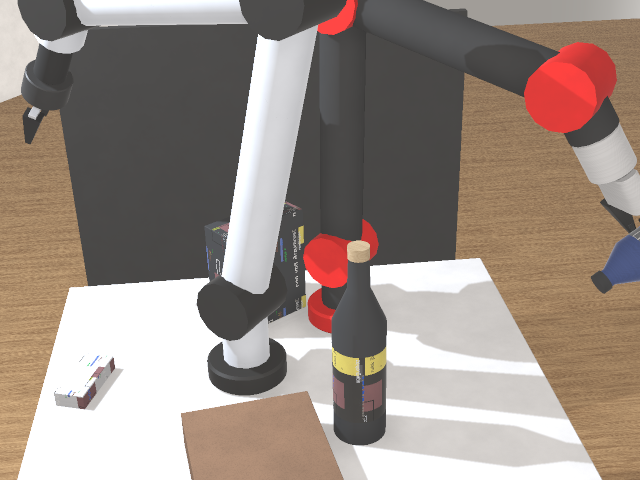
the surface at [66, 389] depth (from camera) (feet): 4.6
the bottle near [359, 355] depth from viewpoint (feet): 4.0
depth reading for the box near [84, 381] (feet): 4.6
camera-to-surface at [93, 397] distance (feet): 4.6
farthest of the surface at [532, 34] and the surface at [310, 369]: surface at [532, 34]
depth at the surface at [289, 37] (feet): 3.7
